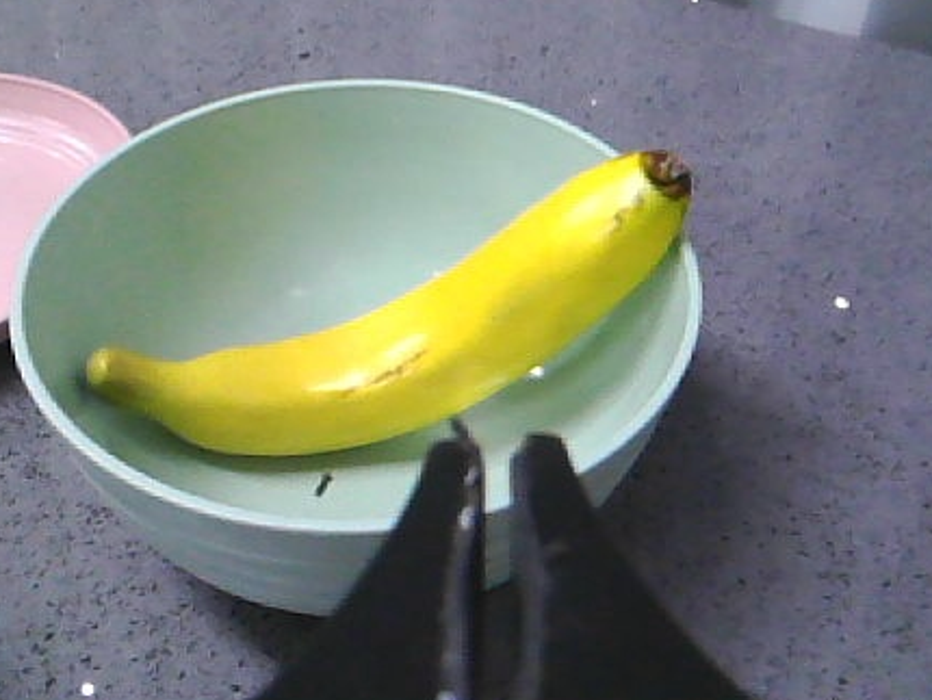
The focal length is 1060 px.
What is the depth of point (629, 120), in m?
0.557
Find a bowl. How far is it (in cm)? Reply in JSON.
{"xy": [269, 213], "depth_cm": 38.9}
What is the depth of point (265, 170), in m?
0.384
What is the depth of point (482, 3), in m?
0.656
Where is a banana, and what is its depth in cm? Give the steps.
Location: (371, 378)
Edges: (161, 424), (677, 233)
Size in the image = sqrt((677 - 161)^2 + (424 - 233)^2) = 550 px
Physical size ≈ 16.6 cm
Distance = focal length * physical size / size in the image = 1060 * 16.6 / 550 = 32.0 cm
